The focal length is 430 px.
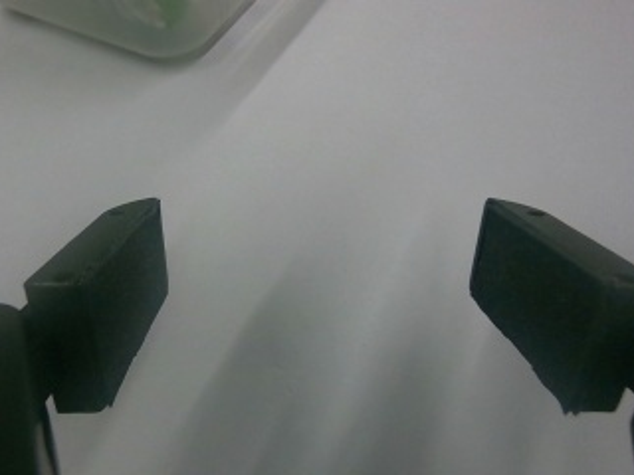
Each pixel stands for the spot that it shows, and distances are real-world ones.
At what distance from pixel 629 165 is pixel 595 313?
4.27 inches

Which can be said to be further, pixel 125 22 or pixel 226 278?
pixel 125 22

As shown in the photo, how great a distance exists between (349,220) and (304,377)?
0.053m

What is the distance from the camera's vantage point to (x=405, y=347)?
12.1 centimetres

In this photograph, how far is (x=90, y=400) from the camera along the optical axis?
73mm

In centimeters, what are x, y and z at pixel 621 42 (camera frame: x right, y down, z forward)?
(12.6, -8.1, 18.5)

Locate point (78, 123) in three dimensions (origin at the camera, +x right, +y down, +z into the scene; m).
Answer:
(-0.098, -0.047, 0.170)

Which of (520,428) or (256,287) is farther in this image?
(256,287)

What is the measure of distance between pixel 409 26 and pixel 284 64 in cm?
6.0

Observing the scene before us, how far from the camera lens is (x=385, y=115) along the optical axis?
167 mm

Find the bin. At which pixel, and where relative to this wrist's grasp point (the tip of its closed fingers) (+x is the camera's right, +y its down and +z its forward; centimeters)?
[139,24], offset (-7.3, -8.7, 5.4)

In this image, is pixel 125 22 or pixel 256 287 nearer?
pixel 256 287

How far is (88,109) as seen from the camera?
0.570ft

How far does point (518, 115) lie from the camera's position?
0.165 m

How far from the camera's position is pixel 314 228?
0.142 meters

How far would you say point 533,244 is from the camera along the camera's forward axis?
0.276 feet

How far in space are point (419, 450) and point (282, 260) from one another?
0.065 metres

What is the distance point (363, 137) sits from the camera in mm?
161
